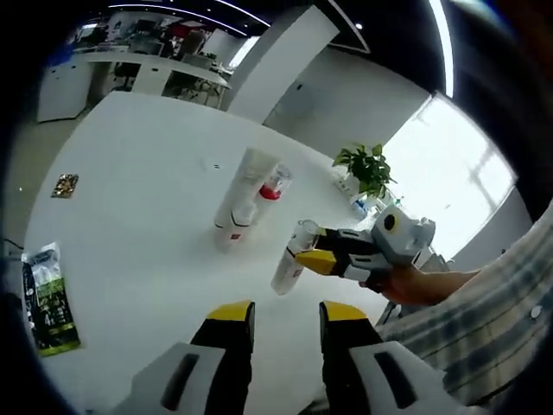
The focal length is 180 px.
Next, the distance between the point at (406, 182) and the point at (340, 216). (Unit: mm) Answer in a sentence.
Taking depth into account, the point at (406, 182) and the point at (340, 216) are 1810 mm apart.
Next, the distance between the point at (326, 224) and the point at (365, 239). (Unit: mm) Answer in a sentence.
Taking depth into account, the point at (326, 224) and the point at (365, 239) are 385 mm apart.
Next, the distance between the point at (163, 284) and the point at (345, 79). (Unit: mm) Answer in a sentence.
Taking depth into account, the point at (163, 284) and the point at (345, 79) are 3318 mm apart.
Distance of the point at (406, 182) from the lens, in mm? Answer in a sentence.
The distance from the camera to the point at (406, 182) is 1925 mm.
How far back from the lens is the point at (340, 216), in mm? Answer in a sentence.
Along the camera's viewing axis, the point at (340, 216) is 768 mm out.
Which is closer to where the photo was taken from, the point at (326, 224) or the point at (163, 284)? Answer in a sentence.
Out of the point at (326, 224) and the point at (163, 284), closest to the camera is the point at (163, 284).
